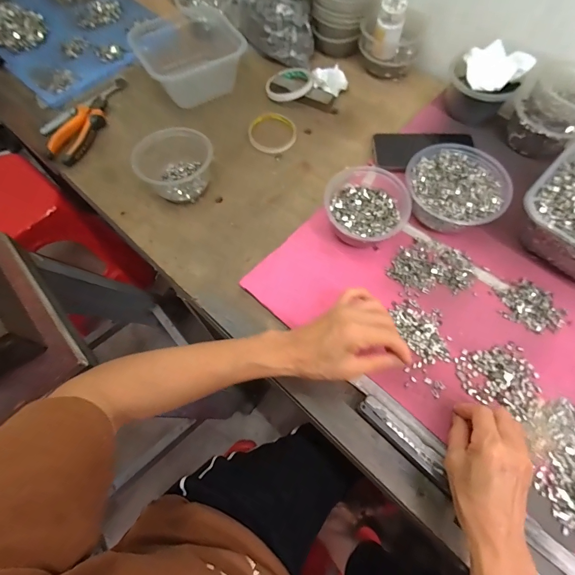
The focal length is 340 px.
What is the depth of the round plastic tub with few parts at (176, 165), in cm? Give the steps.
Edges: (129, 161), (212, 161)
Actual size across the view ≈ 12.7 cm
Size in the image = 212 - 129 = 83 px
Depth = focal length · actual size / size in the image = 340 · 12.7 / 83 = 52.0 cm
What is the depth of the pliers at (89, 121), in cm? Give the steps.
Edges: (41, 134), (125, 80)
Actual size across the view ≈ 17.5 cm
Size in the image = √((125 - 41)² + (134 - 80)²) = 100 px
Depth = focal length · actual size / size in the image = 340 · 17.5 / 100 = 59.5 cm
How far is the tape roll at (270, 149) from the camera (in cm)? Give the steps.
Edges: (247, 133), (297, 133)
Actual size across the view ≈ 8.7 cm
Size in the image = 297 - 247 = 50 px
Depth = focal length · actual size / size in the image = 340 · 8.7 / 50 = 59.2 cm
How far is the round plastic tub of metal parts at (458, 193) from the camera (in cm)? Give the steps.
Edges: (406, 185), (513, 185)
Actual size across the view ≈ 15.2 cm
Size in the image = 513 - 406 = 107 px
Depth = focal length · actual size / size in the image = 340 · 15.2 / 107 = 48.3 cm
